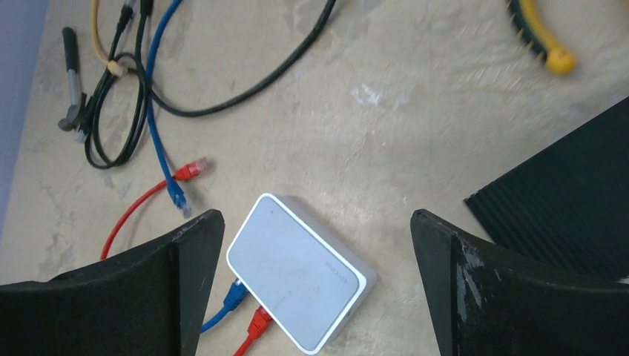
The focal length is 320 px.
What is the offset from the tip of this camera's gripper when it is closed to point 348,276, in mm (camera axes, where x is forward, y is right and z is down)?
(56, 19, 33)

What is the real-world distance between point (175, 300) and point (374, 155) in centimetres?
16.6

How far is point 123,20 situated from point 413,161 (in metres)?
0.407

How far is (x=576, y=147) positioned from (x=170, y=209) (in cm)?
33.0

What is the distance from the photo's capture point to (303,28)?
273mm

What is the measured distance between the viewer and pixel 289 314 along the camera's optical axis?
0.726 ft

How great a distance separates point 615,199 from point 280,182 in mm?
206

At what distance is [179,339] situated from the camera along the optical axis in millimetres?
99

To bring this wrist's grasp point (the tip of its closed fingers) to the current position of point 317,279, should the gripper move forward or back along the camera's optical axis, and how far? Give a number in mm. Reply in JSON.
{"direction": "forward", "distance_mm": 66}

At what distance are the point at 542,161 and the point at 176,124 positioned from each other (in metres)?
0.324

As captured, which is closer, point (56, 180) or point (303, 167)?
point (303, 167)

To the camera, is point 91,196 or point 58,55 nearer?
point 91,196

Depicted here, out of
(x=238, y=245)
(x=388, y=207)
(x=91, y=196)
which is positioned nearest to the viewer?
(x=388, y=207)

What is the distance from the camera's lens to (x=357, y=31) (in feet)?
0.810

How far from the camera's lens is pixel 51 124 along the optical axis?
0.486 metres

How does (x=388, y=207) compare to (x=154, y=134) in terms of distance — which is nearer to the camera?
(x=388, y=207)

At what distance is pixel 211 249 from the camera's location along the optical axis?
12.7cm

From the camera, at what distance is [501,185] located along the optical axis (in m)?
0.166

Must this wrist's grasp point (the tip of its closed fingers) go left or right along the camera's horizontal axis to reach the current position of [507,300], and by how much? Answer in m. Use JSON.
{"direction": "right", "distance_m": 0.043}

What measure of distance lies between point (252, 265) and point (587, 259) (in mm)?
200

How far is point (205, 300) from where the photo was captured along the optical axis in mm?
122

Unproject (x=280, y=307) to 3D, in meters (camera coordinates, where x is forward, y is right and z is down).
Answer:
(0.226, -0.029, 0.088)

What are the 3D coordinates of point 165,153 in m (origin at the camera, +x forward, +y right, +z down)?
(0.343, -0.166, -0.031)

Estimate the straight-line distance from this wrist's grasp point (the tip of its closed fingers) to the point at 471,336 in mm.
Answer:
77

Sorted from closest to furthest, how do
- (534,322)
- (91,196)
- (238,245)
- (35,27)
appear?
(534,322), (238,245), (91,196), (35,27)

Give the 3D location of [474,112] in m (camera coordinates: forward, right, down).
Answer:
(0.200, 0.096, -0.044)

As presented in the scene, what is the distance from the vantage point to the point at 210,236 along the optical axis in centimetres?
12.7
